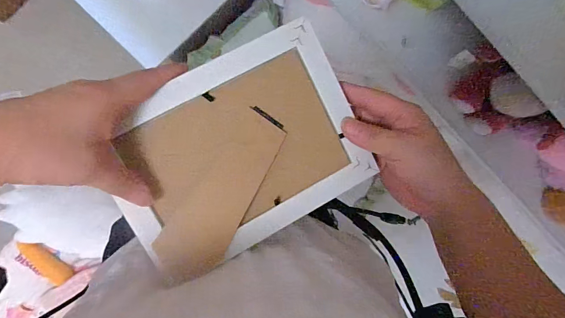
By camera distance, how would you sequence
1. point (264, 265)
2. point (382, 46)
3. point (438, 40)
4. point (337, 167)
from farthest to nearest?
point (382, 46) > point (438, 40) > point (337, 167) > point (264, 265)

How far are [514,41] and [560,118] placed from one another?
0.15m

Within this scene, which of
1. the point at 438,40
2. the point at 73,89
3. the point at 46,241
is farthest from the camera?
the point at 46,241

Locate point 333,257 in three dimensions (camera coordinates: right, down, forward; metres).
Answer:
(0.039, 0.076, 0.269)

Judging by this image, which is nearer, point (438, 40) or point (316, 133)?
point (316, 133)

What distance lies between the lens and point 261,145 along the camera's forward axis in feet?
0.88

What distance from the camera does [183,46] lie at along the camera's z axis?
106.3 centimetres

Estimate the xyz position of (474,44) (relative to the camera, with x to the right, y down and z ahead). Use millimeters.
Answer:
(343, -205, 618)

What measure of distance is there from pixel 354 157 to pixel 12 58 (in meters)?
2.35

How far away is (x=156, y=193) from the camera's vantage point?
258mm

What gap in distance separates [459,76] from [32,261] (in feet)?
4.17

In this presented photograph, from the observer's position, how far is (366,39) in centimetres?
73.9

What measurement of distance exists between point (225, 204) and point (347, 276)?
104 mm

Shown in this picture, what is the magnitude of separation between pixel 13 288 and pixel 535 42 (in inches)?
57.20

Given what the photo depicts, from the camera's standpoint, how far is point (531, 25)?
55.6 cm

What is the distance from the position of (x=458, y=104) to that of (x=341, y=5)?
32.0 centimetres

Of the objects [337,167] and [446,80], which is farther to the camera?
[446,80]

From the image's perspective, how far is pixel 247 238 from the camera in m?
0.27

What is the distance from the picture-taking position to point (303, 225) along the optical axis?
12.70 inches

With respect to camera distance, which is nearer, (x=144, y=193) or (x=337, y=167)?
(x=144, y=193)

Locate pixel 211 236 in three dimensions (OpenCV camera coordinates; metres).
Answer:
(-0.053, 0.058, 0.262)

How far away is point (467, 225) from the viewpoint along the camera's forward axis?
0.895ft

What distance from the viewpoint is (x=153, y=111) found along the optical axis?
0.25 metres
